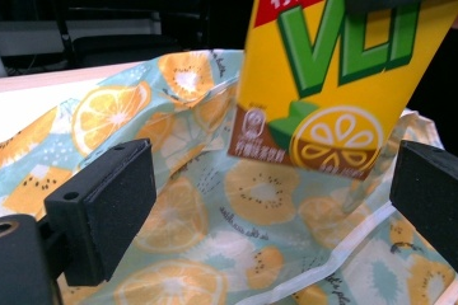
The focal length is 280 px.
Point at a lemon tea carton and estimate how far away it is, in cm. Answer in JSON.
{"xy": [337, 61], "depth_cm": 9.6}
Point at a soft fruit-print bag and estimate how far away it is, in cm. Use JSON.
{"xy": [263, 233], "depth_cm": 16.4}
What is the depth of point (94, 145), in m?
0.139
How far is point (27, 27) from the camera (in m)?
1.227
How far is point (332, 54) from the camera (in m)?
0.095
